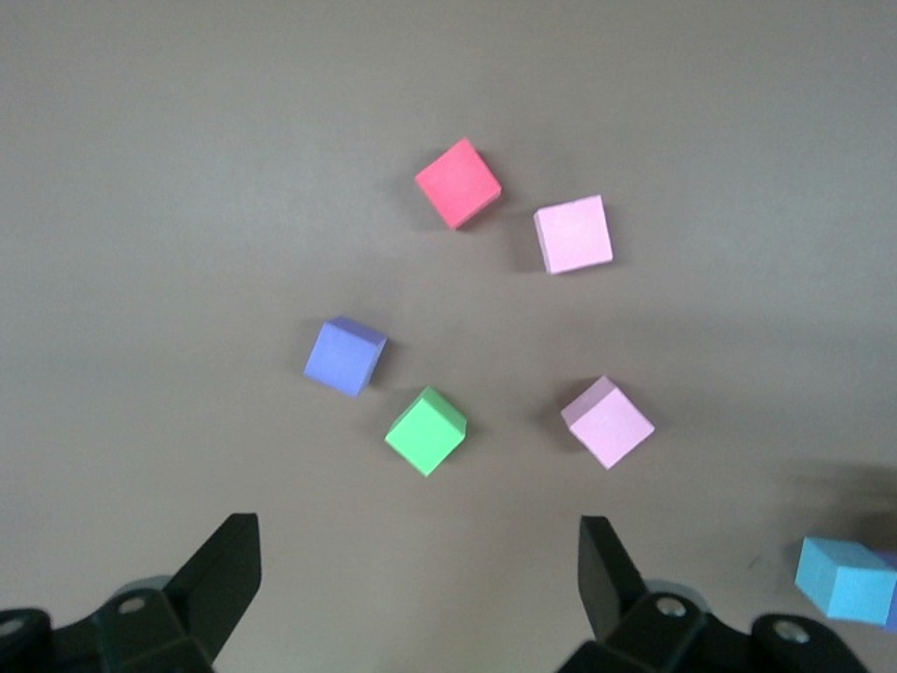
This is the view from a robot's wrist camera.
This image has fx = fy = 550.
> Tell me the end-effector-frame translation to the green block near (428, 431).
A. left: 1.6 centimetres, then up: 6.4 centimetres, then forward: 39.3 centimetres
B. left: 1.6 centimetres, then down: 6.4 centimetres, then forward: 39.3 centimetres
B
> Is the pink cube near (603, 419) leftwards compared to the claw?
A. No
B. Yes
A
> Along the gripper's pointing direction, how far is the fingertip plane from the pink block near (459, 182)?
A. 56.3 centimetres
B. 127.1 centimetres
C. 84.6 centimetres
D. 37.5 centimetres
D
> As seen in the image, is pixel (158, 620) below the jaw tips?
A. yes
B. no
A
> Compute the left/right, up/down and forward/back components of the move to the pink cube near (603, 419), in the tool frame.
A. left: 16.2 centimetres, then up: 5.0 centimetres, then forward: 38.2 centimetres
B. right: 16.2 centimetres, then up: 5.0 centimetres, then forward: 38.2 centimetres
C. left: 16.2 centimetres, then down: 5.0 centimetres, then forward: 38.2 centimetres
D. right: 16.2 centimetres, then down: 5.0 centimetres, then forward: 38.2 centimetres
D
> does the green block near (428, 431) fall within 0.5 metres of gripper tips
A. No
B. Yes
B
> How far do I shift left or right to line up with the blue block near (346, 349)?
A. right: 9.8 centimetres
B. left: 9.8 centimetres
B
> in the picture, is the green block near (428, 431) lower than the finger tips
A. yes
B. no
B
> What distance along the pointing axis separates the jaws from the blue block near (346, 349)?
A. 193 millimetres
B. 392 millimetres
B
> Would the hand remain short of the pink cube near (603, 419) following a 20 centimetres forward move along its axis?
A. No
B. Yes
B
